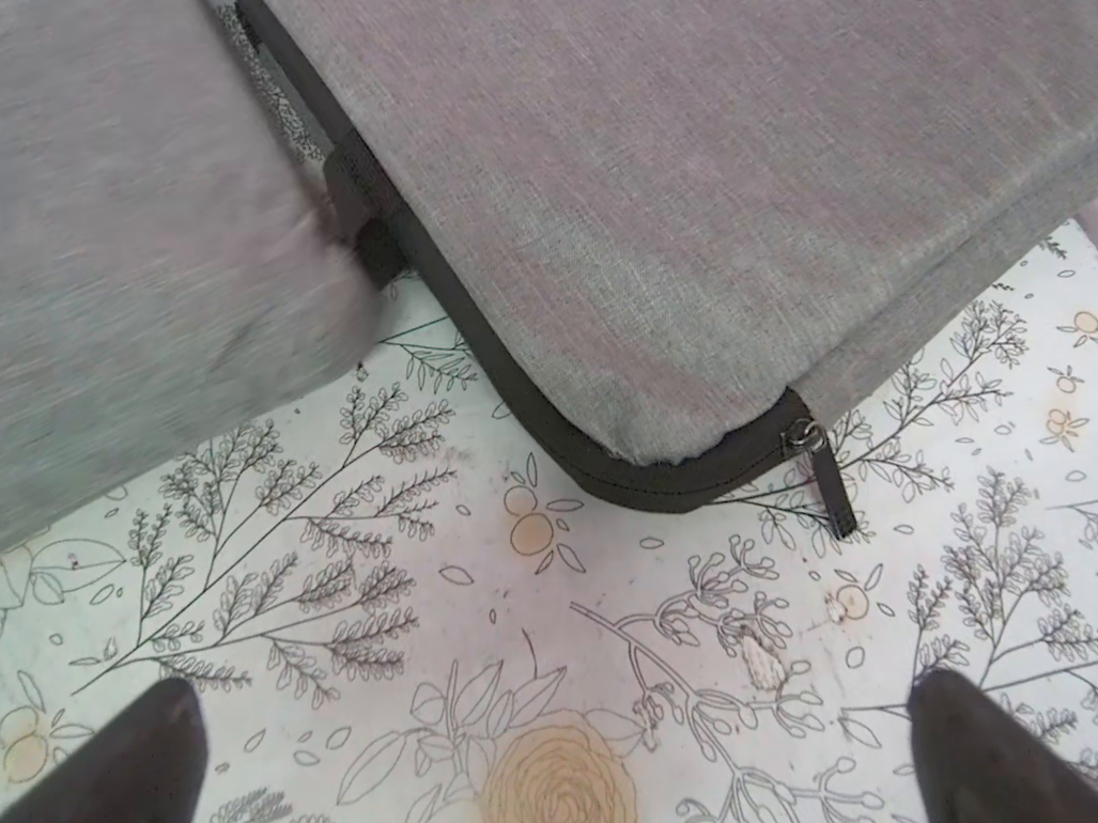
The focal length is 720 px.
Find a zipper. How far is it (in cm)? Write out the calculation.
Position in the image: (804, 438)
Opposite edges: (796, 419), (844, 538)
Apparent size = sqrt((844 - 796)^2 + (538 - 419)^2) = 128 px
Actual size ≈ 4.0 cm
Distance = focal length * actual size / apparent size = 720 * 4.0 / 128 = 22.5 cm
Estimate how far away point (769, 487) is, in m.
0.229
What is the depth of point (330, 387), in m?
0.241
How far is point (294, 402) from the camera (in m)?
0.238
